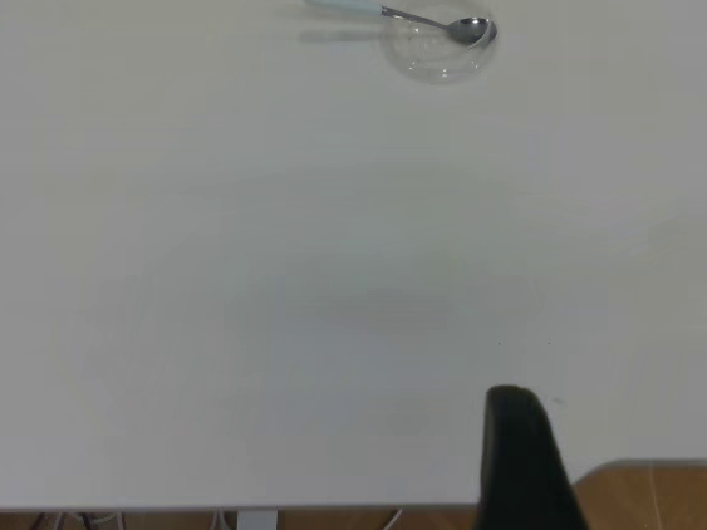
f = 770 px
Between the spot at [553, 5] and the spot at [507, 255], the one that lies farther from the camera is the spot at [553, 5].
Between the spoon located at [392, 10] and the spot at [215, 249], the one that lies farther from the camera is the spoon located at [392, 10].
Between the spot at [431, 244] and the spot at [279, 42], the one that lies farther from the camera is the spot at [279, 42].
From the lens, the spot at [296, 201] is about 0.534 metres away.
